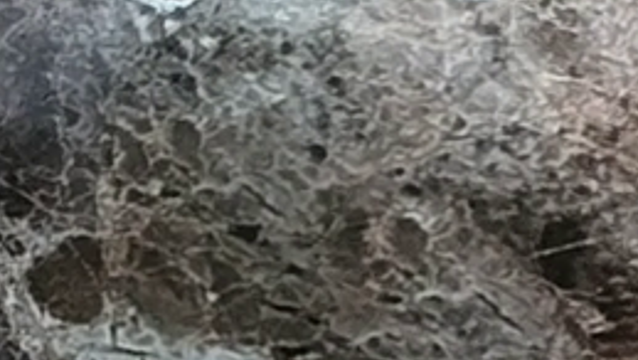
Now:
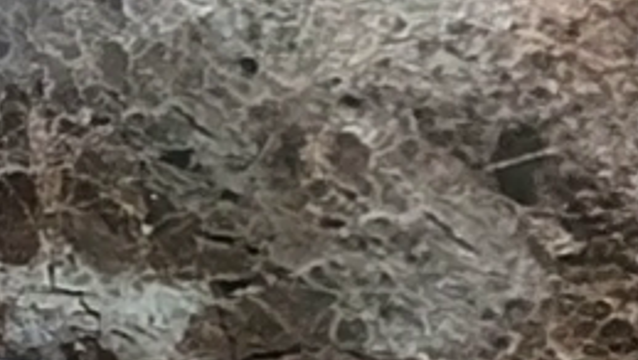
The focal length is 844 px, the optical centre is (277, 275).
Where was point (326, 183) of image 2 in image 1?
[386, 263]
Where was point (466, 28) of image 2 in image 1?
[519, 130]
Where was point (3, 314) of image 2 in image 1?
out of view
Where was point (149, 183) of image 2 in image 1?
[216, 254]
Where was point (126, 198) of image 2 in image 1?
[193, 267]
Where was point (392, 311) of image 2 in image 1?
out of view
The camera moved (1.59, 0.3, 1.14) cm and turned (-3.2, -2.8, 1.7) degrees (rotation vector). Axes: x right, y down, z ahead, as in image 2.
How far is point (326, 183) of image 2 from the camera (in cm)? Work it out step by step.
In image 1: (386, 263)
Lens distortion: small
Corrected for the turn = (386, 263) rotated by (3.2, 2.8, -1.7) degrees = (427, 212)
Shift in x = 427 - 326 = 101 px
Pixels from centre = 427 - 277 = 150 px
Depth = (focal length · move right - pixels from centre · move ahead) / shift = (844 · 1.59 - 150 · 1.14) / 101 = (1341.96 - 171) / 101 = 1170.96 / 101 = 11.6 cm
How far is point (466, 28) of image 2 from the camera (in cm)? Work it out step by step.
In image 1: (519, 130)
Lens distortion: too large to triangulate
Estimated depth ≈ 10.3 cm
